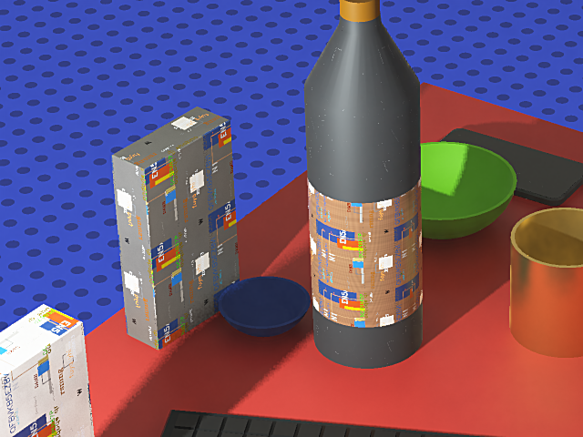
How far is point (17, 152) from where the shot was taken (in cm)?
398.1

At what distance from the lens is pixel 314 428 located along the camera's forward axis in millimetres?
1903

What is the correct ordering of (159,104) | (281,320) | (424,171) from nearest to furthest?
(281,320)
(424,171)
(159,104)

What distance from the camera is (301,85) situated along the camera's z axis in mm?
4130

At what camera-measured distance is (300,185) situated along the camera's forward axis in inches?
87.84

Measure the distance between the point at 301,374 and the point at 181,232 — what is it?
14.7 cm

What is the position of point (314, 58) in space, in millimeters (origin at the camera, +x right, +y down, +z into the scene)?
(39, -267, 4204)

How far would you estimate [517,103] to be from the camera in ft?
13.297

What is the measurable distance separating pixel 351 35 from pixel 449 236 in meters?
0.308

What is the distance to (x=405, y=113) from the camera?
6.183 feet

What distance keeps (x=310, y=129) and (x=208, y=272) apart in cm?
19.1

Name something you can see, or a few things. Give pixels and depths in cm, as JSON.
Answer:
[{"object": "box", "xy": [176, 225], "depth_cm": 198.6}, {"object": "bottle", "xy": [364, 194], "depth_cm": 190.7}]

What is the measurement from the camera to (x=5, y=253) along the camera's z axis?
3.735 meters

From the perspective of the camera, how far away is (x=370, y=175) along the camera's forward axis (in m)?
1.898

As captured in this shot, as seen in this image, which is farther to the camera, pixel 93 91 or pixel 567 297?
pixel 93 91

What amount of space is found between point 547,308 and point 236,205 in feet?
6.147

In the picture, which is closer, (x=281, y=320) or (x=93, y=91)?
(x=281, y=320)

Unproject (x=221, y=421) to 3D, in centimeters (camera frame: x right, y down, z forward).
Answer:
(-5.3, 15.4, 191.5)
